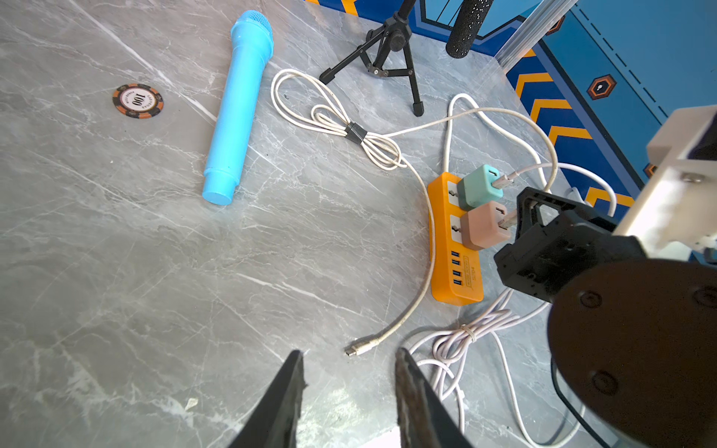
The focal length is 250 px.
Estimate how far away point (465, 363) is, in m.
0.28
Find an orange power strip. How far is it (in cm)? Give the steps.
Position in the image: (456, 282)
Edges: (441, 173), (459, 305)
Apparent size = √((459 − 441)² + (305 − 173)²) = 133 px
Actual size ≈ 15.8 cm
Distance from the camera = focal length × actual size / apparent size = 250 × 15.8 / 133 = 29.7 cm
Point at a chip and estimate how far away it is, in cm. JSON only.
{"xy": [138, 101], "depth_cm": 24.8}
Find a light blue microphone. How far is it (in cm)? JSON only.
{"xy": [252, 38], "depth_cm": 28.6}
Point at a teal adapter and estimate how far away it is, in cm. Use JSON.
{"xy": [476, 192], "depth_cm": 30.6}
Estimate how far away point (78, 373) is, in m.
0.17
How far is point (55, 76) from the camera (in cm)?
23.0
